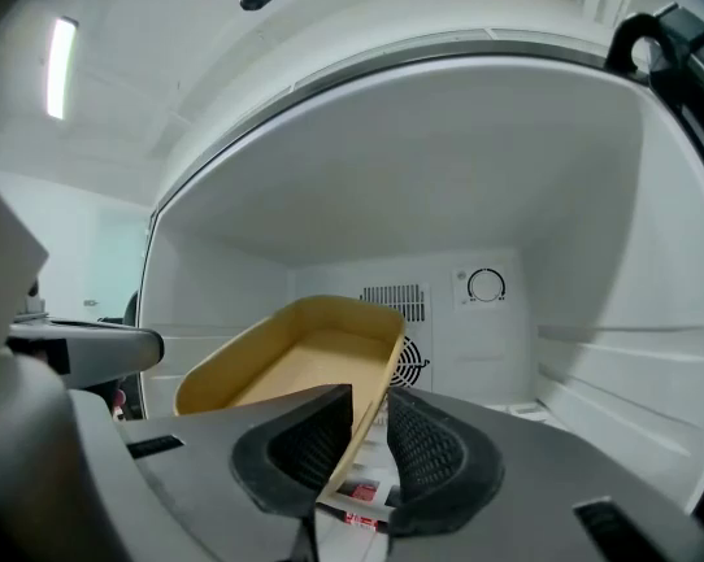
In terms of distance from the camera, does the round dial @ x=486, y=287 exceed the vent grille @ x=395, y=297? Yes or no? no
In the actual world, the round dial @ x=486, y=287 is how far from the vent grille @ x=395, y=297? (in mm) about 115 millimeters
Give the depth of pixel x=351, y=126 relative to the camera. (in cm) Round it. about 8 centimeters
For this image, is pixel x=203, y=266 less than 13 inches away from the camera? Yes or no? yes
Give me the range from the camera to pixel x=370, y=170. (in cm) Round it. about 11 centimeters
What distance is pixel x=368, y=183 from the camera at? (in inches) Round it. about 5 inches
